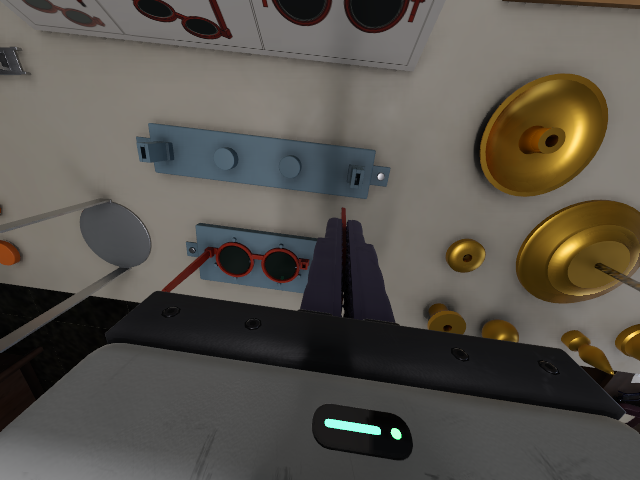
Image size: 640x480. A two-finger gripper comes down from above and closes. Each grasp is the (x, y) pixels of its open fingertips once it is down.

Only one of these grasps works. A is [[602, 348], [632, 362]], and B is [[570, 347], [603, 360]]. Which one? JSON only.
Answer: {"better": "B", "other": "finger_hits_object"}

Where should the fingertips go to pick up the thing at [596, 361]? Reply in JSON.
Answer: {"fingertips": [[574, 359], [605, 346]]}

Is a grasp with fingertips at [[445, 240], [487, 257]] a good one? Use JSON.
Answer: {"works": true}

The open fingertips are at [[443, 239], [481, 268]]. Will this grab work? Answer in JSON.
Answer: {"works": true}

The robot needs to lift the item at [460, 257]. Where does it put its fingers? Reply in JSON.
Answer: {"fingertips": [[442, 269], [485, 237]]}

